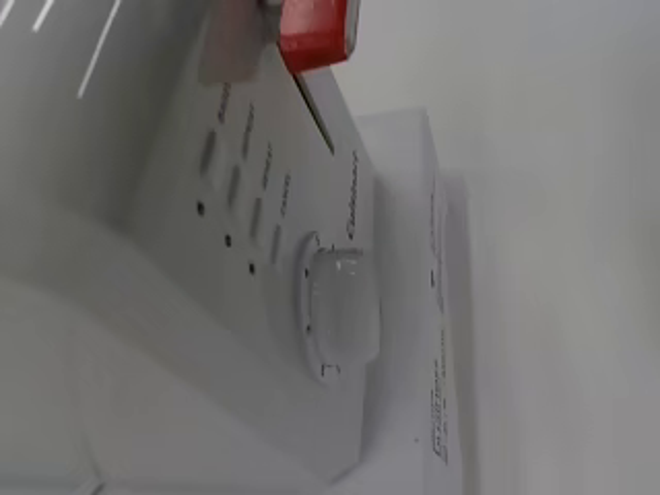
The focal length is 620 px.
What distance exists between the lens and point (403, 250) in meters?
0.283

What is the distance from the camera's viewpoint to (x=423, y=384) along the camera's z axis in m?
0.247

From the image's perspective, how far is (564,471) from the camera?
0.271 m

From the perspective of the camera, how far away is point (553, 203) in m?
0.339

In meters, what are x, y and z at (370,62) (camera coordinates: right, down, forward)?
(0.026, -0.128, 0.435)

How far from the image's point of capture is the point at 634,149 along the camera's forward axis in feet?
1.126

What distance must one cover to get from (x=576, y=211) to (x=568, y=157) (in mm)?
36

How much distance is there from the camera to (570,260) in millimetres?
320

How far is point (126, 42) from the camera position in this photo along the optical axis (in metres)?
0.118

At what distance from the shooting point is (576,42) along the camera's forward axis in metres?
0.393

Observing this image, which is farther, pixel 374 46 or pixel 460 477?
pixel 374 46

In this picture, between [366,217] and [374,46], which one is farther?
[374,46]

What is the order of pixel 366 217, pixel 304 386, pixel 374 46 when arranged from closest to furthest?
pixel 304 386 → pixel 366 217 → pixel 374 46

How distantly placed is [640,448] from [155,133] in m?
0.245

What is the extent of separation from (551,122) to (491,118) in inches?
1.35

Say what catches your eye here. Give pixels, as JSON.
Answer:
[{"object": "toaster", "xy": [207, 310]}]

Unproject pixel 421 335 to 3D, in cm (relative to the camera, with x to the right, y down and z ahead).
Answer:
(3.7, 3.6, 26.0)

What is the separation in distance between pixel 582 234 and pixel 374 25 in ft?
0.730
